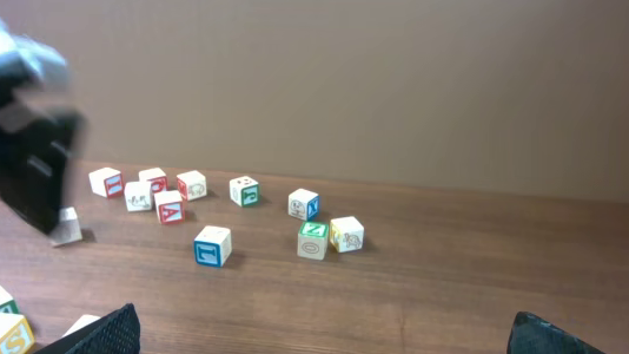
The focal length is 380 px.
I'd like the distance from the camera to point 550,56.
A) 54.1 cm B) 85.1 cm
A

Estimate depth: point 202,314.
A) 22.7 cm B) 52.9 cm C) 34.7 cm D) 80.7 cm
C

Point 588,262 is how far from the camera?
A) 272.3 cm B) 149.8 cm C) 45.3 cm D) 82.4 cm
C

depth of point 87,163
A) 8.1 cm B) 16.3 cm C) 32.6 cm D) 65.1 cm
D

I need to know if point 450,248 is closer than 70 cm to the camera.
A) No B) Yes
B

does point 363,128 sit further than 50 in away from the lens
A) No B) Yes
A

